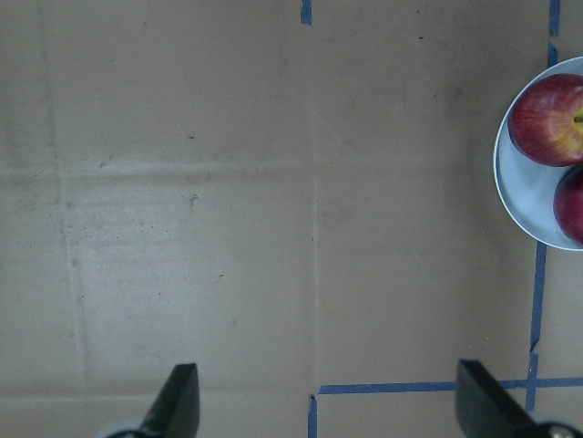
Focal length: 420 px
[request] How much space is there between your fingertips and the plate located at <526, 182>? No need to be exact.
[reply] 345mm
[request] In the wrist camera, up or down from the end effector centerline, how far is the apple located at <545, 120>? No need to be exact.
[reply] 119mm up
[request] The apple located at <545, 120> - right of the hand or not? Yes or no?
[reply] Yes
